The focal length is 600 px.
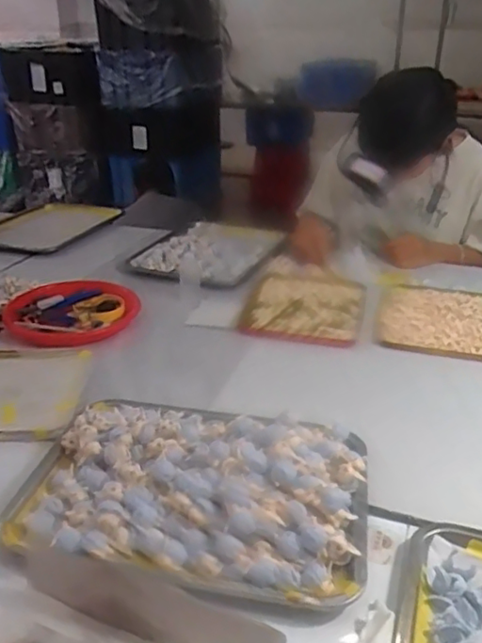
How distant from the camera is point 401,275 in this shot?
121.9 cm

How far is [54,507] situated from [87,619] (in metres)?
0.127

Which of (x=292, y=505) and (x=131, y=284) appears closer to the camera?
(x=292, y=505)

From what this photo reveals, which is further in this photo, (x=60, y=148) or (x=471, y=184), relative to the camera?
(x=60, y=148)

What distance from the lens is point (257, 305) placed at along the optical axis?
42.61 inches

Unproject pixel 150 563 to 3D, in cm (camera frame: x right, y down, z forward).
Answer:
(-8.3, 22.1, 54.9)

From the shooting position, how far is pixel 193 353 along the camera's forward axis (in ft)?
3.092

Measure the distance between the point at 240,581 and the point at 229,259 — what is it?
0.816 meters

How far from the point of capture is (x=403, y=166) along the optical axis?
1.198m

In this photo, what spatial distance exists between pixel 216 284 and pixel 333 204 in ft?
1.785

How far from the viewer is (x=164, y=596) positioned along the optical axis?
49.8 centimetres

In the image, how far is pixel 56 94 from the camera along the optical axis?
255.9 centimetres

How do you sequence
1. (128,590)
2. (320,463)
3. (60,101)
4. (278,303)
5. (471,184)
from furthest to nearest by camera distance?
(60,101), (471,184), (278,303), (320,463), (128,590)

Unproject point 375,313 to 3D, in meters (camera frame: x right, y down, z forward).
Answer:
(0.231, -0.015, 1.038)

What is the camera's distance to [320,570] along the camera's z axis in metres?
0.534

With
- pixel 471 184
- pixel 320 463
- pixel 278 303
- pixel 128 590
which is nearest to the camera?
pixel 128 590

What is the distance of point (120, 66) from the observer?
2.291m

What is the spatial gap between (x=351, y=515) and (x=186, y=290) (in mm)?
613

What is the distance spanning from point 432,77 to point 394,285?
1.273 ft

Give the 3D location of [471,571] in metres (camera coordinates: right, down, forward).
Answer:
(0.210, 0.229, 0.552)

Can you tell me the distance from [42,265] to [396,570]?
1.029m

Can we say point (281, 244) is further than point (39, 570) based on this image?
Yes

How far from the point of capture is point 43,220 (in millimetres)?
1385
